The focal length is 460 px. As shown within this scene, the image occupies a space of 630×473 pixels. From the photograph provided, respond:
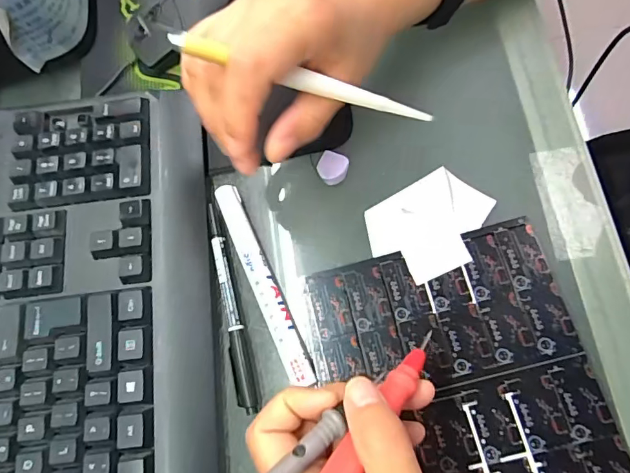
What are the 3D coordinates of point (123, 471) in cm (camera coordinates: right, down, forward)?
(-10.8, 13.2, 26.2)

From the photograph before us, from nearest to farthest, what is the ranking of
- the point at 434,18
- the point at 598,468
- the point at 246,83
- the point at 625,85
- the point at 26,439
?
the point at 246,83, the point at 598,468, the point at 26,439, the point at 434,18, the point at 625,85

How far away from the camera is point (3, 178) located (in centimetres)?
31.7

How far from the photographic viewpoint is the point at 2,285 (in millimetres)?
295

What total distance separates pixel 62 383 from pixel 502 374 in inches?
10.10

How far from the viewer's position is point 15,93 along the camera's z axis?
397 mm

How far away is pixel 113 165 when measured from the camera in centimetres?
31.8

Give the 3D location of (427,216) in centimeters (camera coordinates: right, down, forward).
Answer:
(7.1, -1.3, 29.1)

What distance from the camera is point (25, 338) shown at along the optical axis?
28.5cm

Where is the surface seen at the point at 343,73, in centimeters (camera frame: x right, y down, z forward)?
(1.5, -8.5, 24.3)

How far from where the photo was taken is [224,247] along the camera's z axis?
1.035 ft

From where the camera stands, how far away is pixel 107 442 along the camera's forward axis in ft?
0.88

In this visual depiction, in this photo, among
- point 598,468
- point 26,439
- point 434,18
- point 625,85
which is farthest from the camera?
point 625,85

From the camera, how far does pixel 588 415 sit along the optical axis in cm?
24.9

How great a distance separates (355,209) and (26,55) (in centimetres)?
27.9

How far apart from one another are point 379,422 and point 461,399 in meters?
0.09

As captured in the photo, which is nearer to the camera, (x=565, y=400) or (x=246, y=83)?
(x=246, y=83)

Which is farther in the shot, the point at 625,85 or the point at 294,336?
the point at 625,85

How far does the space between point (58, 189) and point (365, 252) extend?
0.21 m

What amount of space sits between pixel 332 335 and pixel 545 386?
4.81 inches

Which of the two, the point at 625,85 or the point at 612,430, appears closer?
the point at 612,430

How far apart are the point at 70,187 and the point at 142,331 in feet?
0.37

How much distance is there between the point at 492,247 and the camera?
0.28 meters
